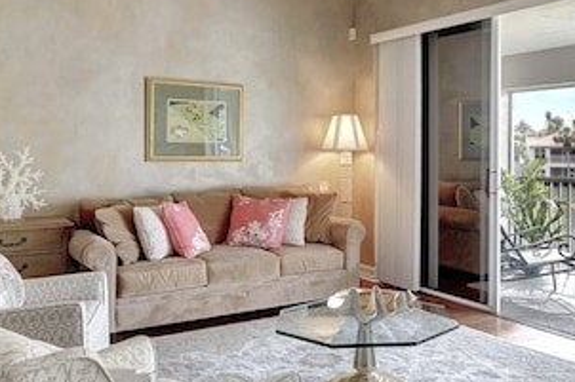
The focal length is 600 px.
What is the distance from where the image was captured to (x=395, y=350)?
3680 mm

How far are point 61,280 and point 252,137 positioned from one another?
2.62 metres

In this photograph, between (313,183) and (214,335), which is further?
(313,183)

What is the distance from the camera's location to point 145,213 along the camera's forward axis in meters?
4.58

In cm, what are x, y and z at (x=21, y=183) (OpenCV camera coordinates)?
(-187, -5, 466)

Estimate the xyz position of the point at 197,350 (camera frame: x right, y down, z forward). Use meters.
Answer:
(-0.54, 1.00, 3.87)

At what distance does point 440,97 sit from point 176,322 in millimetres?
2785

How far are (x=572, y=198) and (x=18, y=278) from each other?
5.29 metres

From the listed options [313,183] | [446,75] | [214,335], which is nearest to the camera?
[214,335]

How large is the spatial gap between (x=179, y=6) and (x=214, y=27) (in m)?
0.32

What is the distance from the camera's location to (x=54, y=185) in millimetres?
4895

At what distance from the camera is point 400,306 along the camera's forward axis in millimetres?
3094

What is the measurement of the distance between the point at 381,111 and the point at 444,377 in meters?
3.01

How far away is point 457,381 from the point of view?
10.3 feet

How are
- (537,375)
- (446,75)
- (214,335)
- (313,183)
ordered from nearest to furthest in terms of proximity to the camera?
(537,375) < (214,335) < (446,75) < (313,183)

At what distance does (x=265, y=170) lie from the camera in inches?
223

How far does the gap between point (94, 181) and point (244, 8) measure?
6.52ft

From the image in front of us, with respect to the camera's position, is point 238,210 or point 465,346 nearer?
point 465,346

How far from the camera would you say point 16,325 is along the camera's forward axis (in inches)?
97.7

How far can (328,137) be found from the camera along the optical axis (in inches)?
228

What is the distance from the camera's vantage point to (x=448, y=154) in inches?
197

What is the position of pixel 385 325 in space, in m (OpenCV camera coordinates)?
(0.49, 0.66, 2.89)

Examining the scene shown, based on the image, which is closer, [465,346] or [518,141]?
[465,346]
